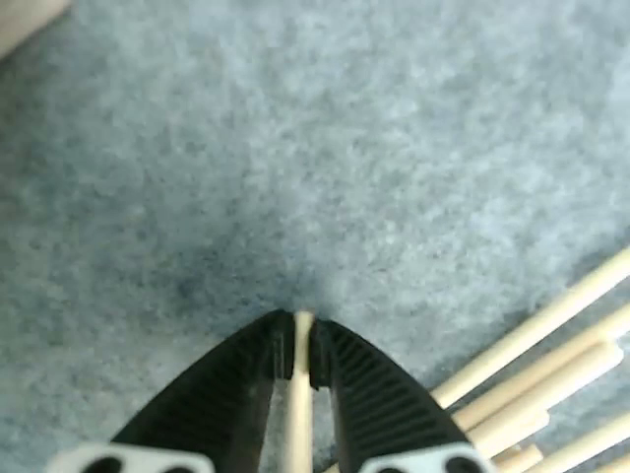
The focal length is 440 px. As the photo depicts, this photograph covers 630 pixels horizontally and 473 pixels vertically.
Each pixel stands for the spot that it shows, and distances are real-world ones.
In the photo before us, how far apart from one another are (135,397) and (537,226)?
4.61 inches

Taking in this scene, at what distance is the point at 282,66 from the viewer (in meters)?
0.09

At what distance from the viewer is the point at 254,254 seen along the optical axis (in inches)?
4.26

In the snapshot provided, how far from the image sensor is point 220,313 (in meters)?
0.12

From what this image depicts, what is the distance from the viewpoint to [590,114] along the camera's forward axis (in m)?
0.09

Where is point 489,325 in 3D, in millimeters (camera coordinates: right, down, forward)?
(42, 23, 116)

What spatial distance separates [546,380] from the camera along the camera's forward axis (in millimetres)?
117

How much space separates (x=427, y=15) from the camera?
0.09m

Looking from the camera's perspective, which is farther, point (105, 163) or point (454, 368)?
point (454, 368)

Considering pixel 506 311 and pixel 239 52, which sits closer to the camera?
pixel 239 52

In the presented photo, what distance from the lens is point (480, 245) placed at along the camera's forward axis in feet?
0.35

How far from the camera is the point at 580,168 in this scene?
99 millimetres

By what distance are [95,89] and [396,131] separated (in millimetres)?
64

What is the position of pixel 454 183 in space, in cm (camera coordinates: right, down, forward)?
(2.9, -1.2, 10.0)

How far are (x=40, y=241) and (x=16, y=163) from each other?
20 mm

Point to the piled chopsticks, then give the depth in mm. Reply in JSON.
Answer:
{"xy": [536, 380], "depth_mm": 118}

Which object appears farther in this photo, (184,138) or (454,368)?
(454,368)

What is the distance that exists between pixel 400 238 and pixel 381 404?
0.04 m
